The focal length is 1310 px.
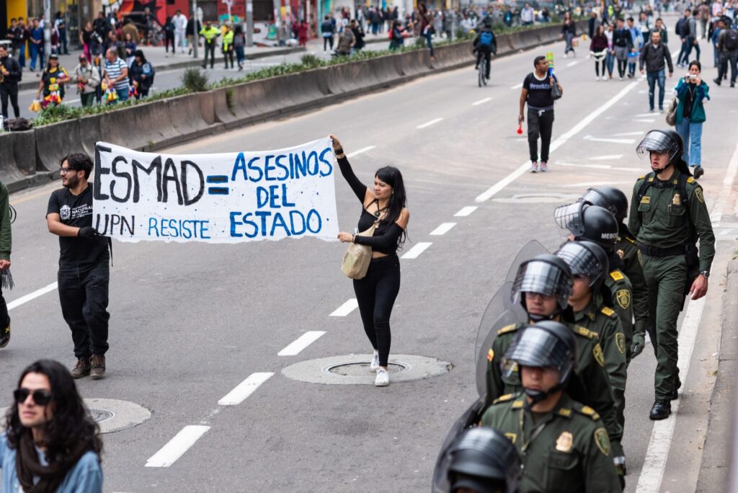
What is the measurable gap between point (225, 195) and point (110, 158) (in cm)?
100

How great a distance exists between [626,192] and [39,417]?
14.5 meters

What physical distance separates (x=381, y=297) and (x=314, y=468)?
2044 millimetres

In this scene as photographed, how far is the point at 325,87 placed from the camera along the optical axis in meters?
33.8

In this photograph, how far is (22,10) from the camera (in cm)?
5094

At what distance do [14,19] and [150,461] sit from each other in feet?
141

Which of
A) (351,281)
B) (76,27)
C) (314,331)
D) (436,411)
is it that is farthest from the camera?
(76,27)

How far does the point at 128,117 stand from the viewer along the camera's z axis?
23.5 metres

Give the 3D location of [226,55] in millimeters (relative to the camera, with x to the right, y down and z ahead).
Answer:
(-5468, -7323, 50156)

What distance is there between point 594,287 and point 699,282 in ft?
8.88

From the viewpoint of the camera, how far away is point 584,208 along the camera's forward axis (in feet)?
23.5

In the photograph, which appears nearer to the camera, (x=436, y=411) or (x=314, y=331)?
(x=436, y=411)

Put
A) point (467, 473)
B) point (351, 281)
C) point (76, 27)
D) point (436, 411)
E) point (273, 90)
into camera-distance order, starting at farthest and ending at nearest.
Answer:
1. point (76, 27)
2. point (273, 90)
3. point (351, 281)
4. point (436, 411)
5. point (467, 473)

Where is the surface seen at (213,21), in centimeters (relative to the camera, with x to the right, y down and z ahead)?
(-867, -1257, 7288)

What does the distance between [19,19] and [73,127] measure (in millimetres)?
27652

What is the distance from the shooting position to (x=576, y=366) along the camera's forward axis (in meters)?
5.18

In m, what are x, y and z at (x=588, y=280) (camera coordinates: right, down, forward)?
(1.01, 0.16, 5.99)

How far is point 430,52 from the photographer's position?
4394cm

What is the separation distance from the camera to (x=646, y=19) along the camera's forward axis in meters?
55.4

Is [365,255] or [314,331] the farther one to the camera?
[314,331]

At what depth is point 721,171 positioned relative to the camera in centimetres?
2047

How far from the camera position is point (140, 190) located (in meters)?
10.9

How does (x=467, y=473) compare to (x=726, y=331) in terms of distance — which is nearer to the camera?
(x=467, y=473)
